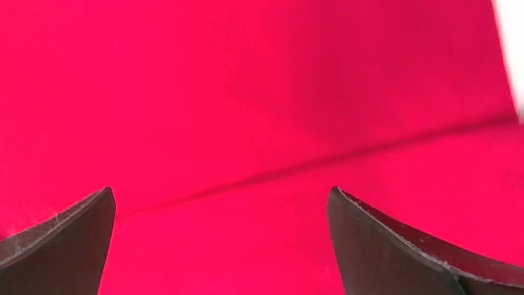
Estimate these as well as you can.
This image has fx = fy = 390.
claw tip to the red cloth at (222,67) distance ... 12.3 centimetres.
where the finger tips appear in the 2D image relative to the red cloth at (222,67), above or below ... Below.
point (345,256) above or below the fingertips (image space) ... Below.
